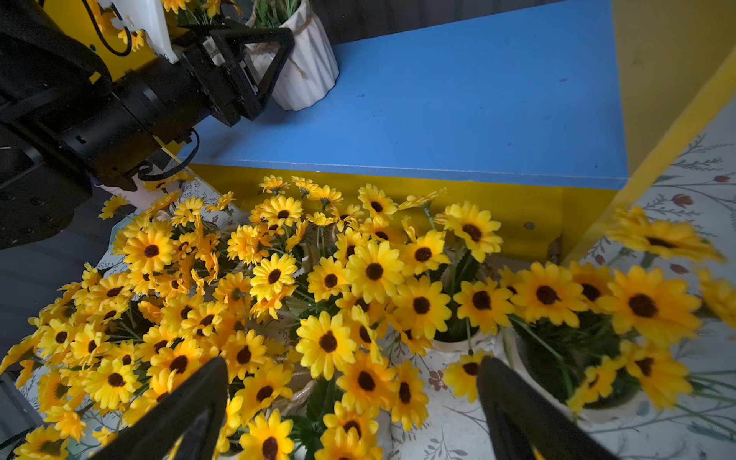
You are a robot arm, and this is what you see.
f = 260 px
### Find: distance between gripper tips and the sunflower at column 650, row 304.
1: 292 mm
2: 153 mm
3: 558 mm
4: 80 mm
2

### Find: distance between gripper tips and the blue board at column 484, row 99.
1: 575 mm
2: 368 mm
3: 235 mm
3

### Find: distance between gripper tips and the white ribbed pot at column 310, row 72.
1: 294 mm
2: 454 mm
1

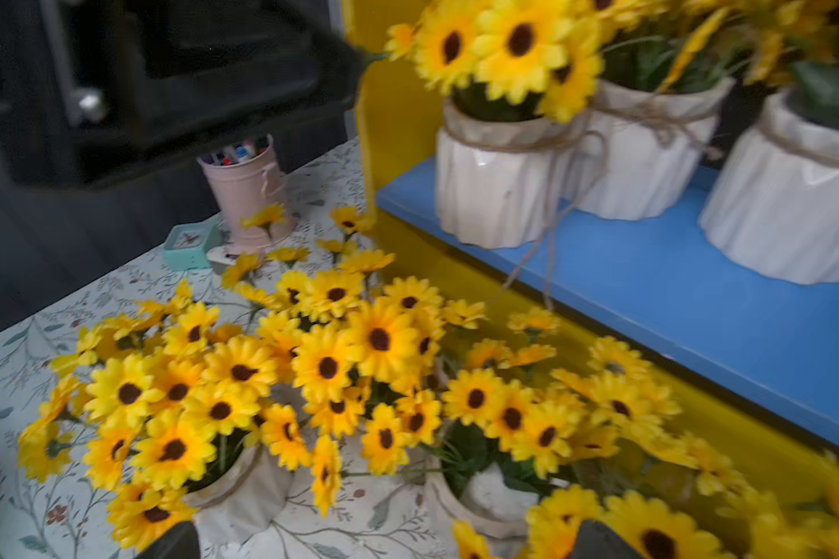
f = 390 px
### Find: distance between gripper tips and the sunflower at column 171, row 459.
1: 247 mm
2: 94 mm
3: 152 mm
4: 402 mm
3

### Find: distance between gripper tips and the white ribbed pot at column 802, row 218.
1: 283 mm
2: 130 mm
1

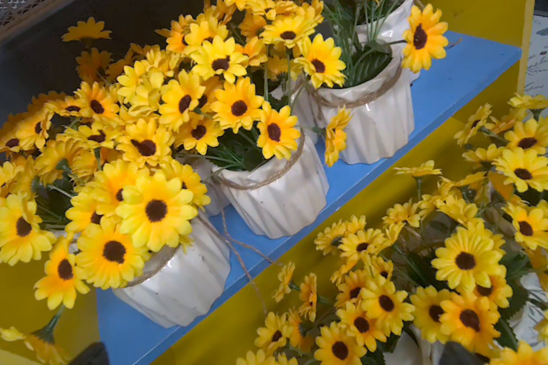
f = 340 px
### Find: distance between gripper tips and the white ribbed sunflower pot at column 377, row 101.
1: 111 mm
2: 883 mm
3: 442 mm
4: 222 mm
4

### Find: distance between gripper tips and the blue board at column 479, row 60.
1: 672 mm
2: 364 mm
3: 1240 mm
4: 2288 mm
2

